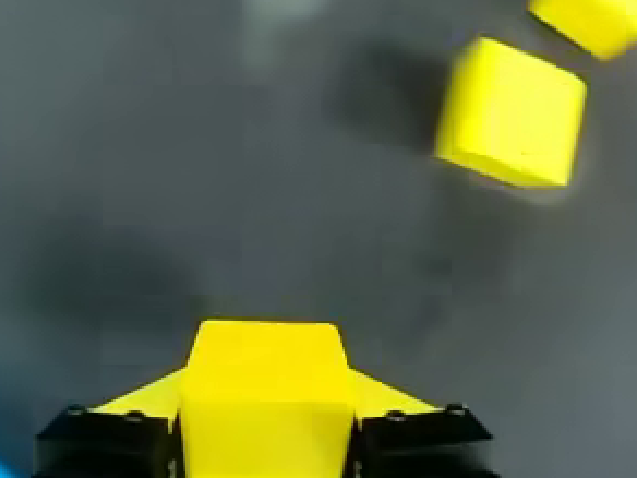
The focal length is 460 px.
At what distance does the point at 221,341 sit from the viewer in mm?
105

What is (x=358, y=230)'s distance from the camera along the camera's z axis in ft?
0.46

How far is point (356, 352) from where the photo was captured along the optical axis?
0.14 m

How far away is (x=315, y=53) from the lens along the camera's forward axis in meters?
0.14

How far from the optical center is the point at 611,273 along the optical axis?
0.14 meters

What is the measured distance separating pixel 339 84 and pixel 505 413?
0.414 feet

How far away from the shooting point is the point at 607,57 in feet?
0.43

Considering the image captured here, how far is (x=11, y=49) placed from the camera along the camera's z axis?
13.6cm

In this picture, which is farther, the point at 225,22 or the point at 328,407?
the point at 225,22

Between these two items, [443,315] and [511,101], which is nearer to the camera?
[511,101]

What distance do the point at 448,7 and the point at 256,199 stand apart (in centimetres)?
8.9

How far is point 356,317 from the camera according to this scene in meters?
0.14

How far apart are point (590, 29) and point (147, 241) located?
6.38 inches

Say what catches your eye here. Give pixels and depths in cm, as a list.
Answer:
- yellow cube (267, 420): 8.3 cm

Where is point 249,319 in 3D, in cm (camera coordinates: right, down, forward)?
(-2.2, 2.6, 14.5)

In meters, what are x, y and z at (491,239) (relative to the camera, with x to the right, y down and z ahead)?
(0.056, 0.001, 0.141)

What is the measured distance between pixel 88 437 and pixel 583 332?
0.15 m
